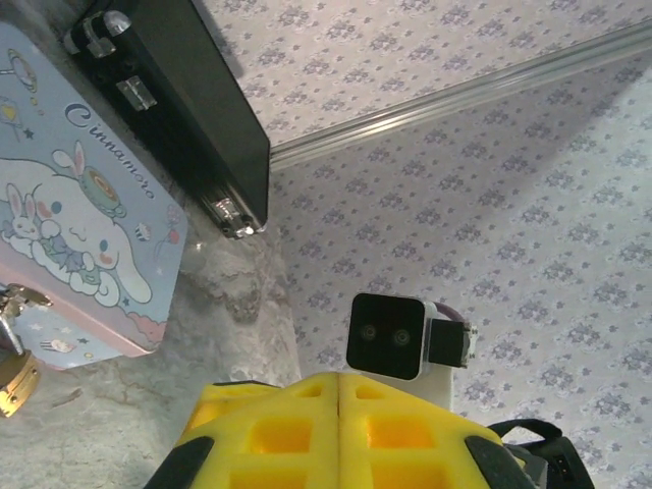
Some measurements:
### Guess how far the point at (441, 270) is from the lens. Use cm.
78 centimeters.

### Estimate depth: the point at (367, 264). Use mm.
831 millimeters.

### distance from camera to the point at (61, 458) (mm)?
257 millimeters.

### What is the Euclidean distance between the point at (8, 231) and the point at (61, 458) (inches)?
6 inches.

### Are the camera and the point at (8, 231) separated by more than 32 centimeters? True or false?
False.

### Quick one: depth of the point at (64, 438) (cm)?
26 centimeters.

